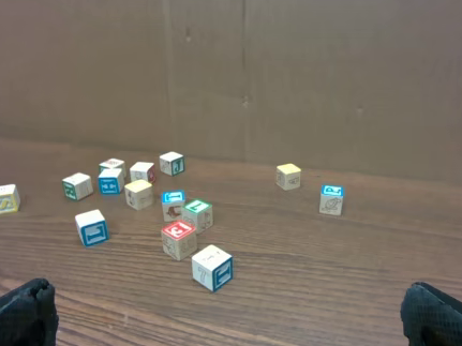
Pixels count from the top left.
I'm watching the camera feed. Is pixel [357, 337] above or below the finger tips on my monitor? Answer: below
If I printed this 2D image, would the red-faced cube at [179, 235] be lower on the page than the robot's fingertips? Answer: no
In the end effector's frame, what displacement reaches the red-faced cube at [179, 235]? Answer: left by 6.7 cm, down by 15.8 cm, forward by 25.6 cm
